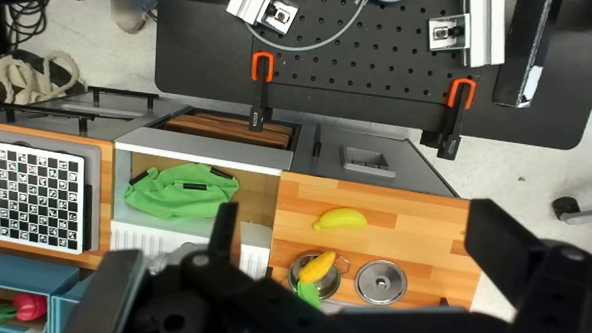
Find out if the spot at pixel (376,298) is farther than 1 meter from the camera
No.
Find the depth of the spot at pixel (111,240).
0.860 meters.
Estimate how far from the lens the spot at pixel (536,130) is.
0.583 meters.
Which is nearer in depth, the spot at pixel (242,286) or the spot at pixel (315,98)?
The spot at pixel (242,286).
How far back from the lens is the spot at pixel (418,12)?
0.542 meters.
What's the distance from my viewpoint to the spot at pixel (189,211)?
0.864 meters.
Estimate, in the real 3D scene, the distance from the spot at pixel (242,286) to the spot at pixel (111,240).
0.860 meters.
